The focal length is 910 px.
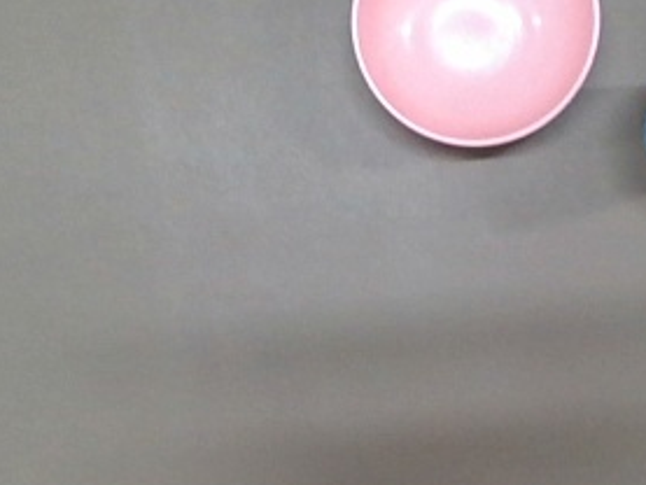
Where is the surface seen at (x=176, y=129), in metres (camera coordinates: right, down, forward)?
(-0.090, -0.069, 0.568)

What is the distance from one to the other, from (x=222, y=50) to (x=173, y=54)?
3.0 centimetres

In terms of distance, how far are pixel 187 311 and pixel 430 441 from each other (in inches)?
6.83

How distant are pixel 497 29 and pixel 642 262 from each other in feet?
0.547

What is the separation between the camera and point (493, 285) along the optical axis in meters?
0.555

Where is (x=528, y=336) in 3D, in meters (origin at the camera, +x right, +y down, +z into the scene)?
(0.128, 0.059, 0.555)

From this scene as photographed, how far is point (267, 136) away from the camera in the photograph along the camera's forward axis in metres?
0.563

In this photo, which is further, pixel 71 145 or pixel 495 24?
pixel 71 145

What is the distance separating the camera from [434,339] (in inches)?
22.02

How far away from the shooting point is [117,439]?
0.578 m

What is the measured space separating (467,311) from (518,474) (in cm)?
10.9

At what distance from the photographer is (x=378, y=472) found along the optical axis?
56.5 centimetres

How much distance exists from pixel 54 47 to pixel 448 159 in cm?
25.2

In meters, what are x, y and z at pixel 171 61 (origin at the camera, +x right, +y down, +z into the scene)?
(-0.092, -0.110, 0.566)

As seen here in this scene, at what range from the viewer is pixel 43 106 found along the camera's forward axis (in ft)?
1.882

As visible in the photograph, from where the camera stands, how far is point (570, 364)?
1.816 ft

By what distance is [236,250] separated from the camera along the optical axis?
0.567 meters

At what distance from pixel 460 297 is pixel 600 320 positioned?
0.088m

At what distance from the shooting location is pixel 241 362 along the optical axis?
1.868ft
